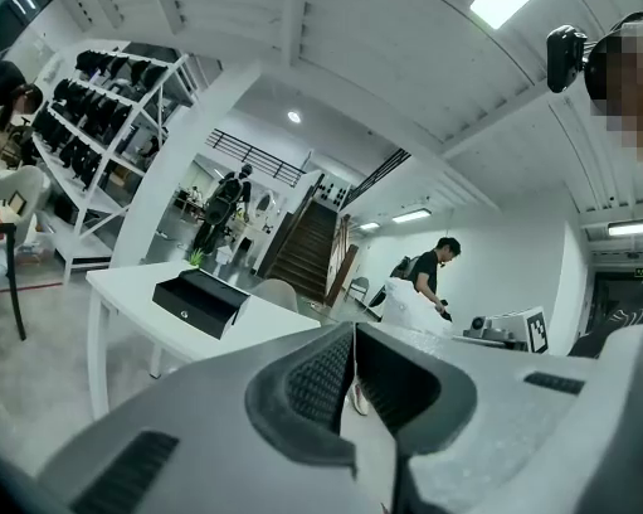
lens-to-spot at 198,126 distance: 1.40 m
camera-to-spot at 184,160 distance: 1.46 m
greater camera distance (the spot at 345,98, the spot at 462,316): The spot at 462,316
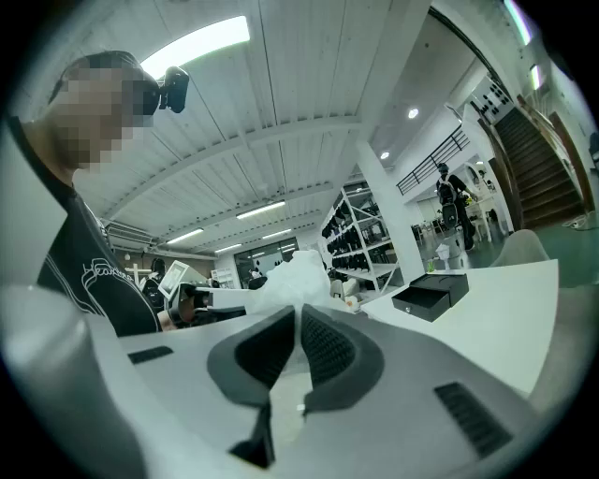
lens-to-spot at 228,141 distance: 1.53 m
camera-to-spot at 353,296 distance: 2.36 m
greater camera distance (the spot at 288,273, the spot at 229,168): The spot at 229,168
